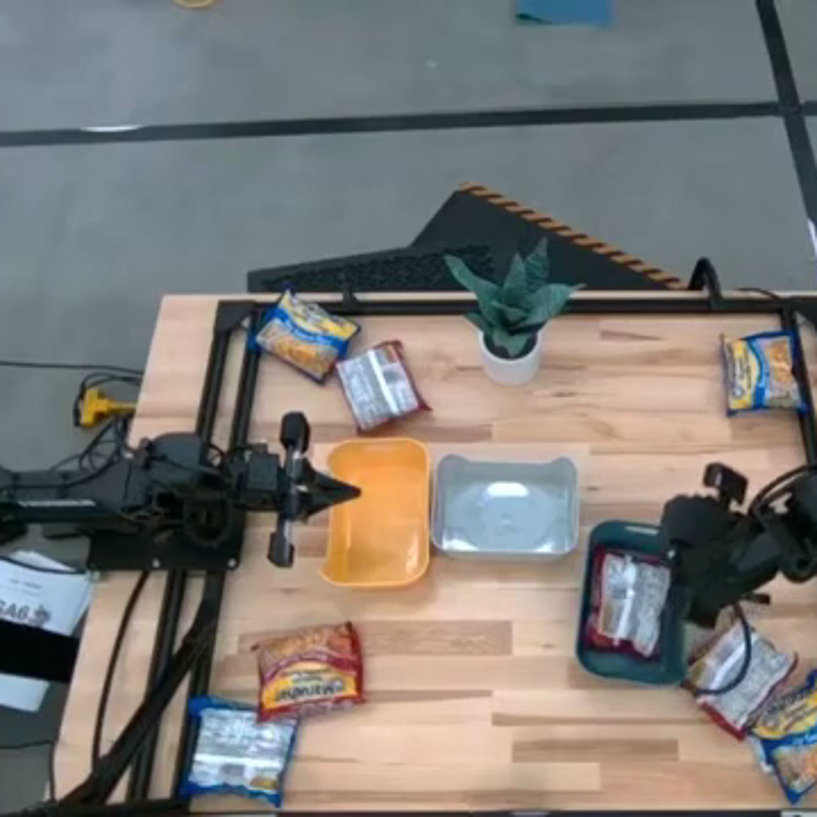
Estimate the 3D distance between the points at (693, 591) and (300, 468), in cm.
47.4
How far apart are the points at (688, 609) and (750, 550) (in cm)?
13.5
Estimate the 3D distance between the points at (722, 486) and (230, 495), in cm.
57.1
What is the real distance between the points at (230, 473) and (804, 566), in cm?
64.3
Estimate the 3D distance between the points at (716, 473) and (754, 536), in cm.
14.2
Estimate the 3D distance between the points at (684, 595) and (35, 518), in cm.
80.2
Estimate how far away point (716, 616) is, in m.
0.778
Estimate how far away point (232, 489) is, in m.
0.855
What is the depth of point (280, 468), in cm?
88.0
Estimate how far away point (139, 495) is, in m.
0.843
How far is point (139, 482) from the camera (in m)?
0.850
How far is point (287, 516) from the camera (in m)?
0.866
